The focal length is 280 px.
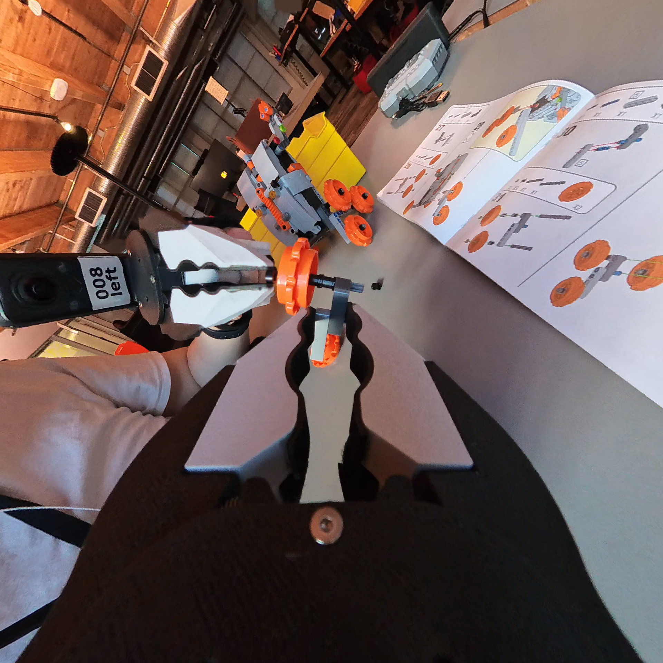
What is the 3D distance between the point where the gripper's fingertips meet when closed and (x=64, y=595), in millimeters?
129

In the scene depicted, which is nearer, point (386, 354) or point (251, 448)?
point (251, 448)

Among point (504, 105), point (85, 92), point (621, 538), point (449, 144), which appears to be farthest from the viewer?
point (85, 92)

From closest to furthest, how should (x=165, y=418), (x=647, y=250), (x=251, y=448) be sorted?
(x=251, y=448) → (x=647, y=250) → (x=165, y=418)

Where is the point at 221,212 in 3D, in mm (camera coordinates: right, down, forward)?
(-733, -788, 1848)

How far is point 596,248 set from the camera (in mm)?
139

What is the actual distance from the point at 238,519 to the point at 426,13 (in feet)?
1.991

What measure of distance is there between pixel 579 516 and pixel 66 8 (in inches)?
254.06

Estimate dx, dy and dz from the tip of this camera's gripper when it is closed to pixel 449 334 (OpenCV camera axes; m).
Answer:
(0.081, 0.015, 0.033)

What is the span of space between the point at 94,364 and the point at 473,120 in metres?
0.531

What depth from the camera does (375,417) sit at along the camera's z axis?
0.247 feet

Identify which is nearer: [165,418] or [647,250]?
[647,250]

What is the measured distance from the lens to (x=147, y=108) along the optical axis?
4.979 m

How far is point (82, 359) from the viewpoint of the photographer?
37.1 cm

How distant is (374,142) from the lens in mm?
484

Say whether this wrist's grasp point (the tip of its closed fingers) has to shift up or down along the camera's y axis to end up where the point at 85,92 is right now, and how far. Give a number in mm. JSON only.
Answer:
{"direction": "up", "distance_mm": 3496}

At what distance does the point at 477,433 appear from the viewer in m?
0.071

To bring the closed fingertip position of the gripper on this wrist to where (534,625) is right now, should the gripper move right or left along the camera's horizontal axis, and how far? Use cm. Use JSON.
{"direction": "right", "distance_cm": 3.0}

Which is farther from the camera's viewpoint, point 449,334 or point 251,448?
point 449,334

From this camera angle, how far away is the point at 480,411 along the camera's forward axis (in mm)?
77

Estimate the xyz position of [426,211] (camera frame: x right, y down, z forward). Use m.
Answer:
(0.083, -0.106, 0.245)

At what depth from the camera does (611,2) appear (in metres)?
0.208

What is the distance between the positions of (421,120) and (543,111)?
229mm

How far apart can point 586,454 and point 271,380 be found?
4.99 inches

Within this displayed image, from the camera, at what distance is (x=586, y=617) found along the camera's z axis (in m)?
0.043

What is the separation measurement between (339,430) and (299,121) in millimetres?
1736

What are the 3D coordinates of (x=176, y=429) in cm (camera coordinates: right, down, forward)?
(-4.0, 2.5, 7.2)
